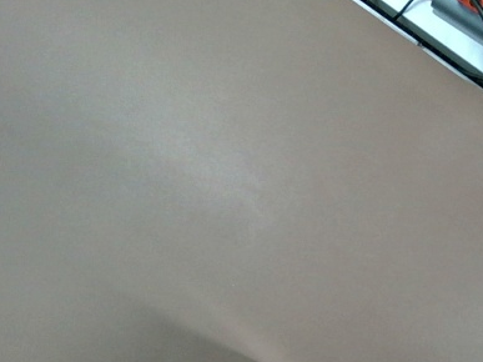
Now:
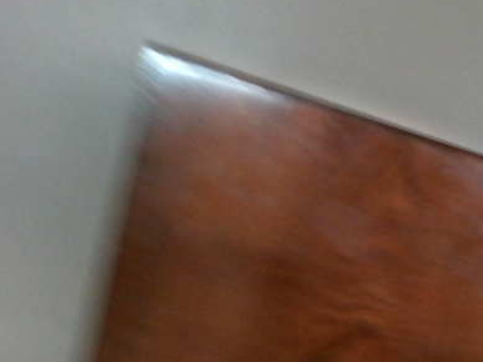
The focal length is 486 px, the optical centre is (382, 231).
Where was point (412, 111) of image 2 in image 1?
out of view
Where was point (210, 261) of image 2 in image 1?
out of view
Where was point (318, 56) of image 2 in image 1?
[339, 356]
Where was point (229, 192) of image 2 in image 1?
out of view
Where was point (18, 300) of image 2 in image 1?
out of view
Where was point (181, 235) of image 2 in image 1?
out of view
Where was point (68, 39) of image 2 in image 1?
[107, 269]
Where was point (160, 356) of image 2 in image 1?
out of view
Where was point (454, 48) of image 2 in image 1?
out of view
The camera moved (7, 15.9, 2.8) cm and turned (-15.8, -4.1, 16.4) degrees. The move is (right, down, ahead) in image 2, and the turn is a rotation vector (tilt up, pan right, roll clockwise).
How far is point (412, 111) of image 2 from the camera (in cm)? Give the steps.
Match in image 1: out of view, so can't triangulate
Depth by eye ~ 47.1 cm
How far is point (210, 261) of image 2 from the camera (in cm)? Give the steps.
Match in image 1: out of view, so can't triangulate
Depth by eye ~ 28.0 cm
